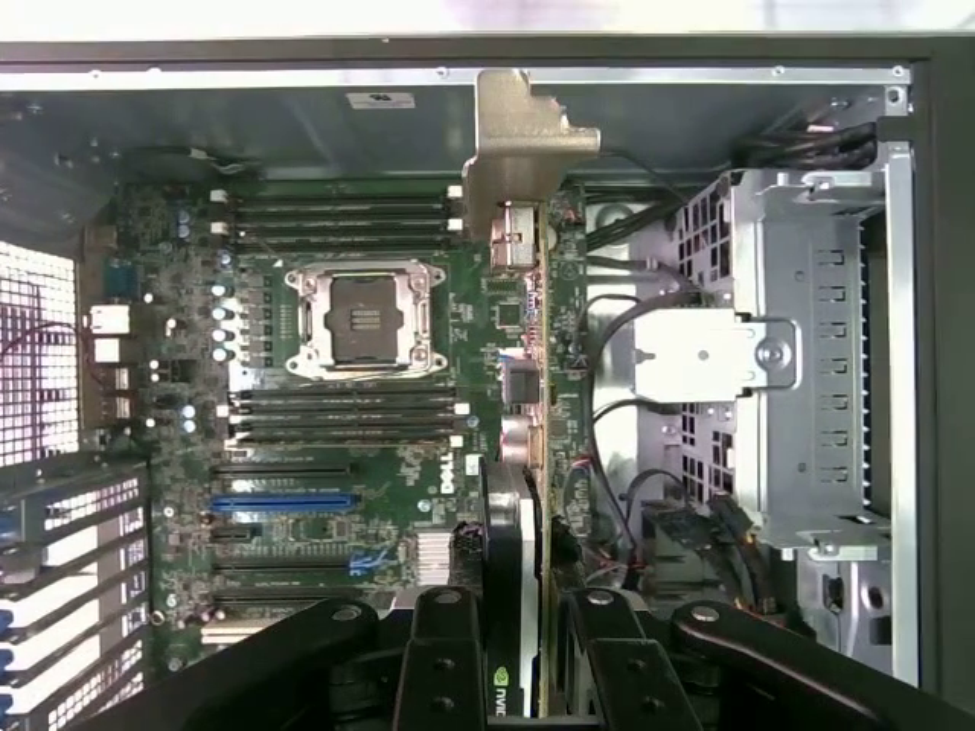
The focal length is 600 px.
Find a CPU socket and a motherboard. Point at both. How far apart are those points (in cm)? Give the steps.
CPU socket: pixel (363, 311), depth: about 38.5 cm
Motherboard: pixel (343, 351), depth: about 38.5 cm
Gap across the image: about 2.8 cm
Depth gap = 38.5 - 38.5 = 0.0 cm
Straight-line distance = sqrt(gap across the image^2 + depth gap^2) = sqrt(2.8^2 + 0.0^2) = 2.8 cm
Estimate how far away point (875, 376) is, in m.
0.308
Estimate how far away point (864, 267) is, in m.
0.313
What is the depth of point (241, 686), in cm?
7.9
